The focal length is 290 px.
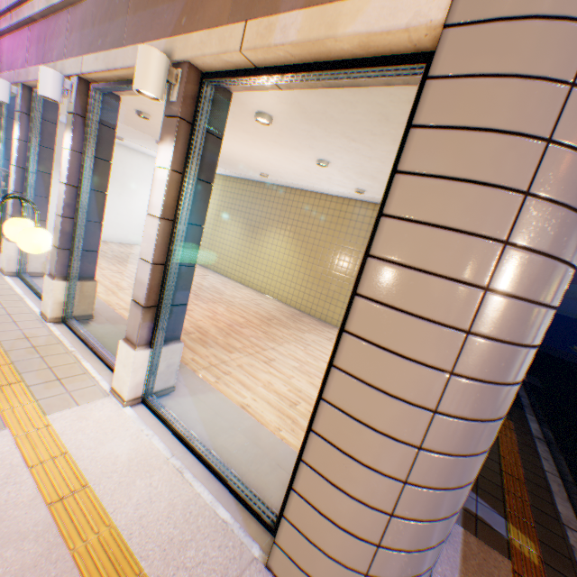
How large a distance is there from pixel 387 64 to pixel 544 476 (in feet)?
22.0

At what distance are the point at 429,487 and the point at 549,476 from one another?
5018mm

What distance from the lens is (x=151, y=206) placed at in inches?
139

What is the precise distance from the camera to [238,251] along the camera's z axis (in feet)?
42.0

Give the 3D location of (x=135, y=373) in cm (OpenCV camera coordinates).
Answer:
(-203, 113, 383)

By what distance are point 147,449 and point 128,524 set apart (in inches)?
33.2

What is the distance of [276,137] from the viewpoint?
5.39m

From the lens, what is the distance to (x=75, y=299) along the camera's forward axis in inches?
220

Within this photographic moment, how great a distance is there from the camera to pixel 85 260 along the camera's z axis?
5543 mm

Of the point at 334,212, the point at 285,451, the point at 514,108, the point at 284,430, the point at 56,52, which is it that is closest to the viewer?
the point at 514,108

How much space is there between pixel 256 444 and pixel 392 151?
4.71m

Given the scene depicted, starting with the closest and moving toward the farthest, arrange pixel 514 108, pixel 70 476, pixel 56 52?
pixel 514 108, pixel 70 476, pixel 56 52

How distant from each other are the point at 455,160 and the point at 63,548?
3.94m

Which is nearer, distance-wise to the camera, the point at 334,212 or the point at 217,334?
the point at 217,334

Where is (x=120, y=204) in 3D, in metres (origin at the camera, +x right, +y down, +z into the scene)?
(-7.97, -3.99, 13.67)

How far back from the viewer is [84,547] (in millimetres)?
2297

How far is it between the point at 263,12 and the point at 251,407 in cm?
480

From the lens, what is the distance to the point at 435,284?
1756mm

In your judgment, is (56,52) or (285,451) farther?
(56,52)

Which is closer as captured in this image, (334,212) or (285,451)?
(285,451)

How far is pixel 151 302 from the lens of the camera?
370cm

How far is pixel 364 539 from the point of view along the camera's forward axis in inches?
81.7

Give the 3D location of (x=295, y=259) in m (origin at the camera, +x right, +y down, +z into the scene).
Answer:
(0.26, -1.13, 11.16)
